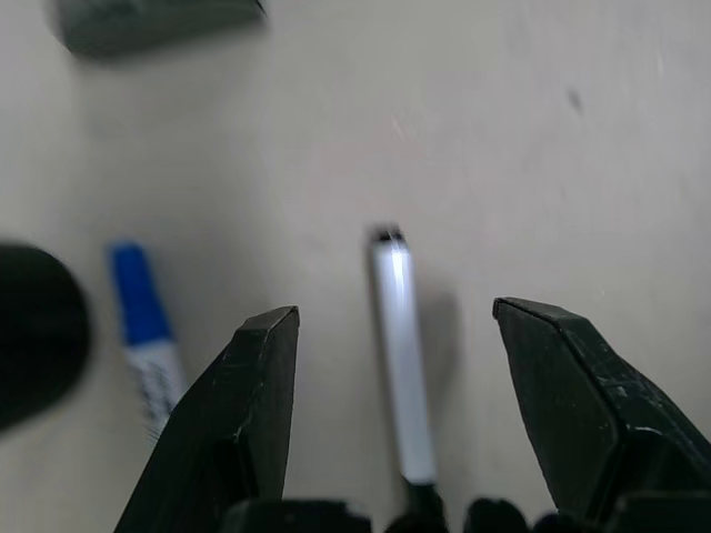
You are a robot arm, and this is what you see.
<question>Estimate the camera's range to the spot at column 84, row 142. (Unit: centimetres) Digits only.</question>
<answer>13.1</answer>
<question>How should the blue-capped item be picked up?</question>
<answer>Grip it gently around the middle of its barrel, keeping clear of the dark round object beside it.</answer>
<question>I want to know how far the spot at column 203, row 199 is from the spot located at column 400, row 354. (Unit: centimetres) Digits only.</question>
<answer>7.3</answer>
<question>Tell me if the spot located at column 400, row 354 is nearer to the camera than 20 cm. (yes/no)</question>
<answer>yes</answer>
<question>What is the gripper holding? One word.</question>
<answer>Nothing</answer>
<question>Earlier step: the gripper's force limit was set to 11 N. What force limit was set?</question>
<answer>The force limit was set to 11 N.</answer>
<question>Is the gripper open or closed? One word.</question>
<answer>Open</answer>
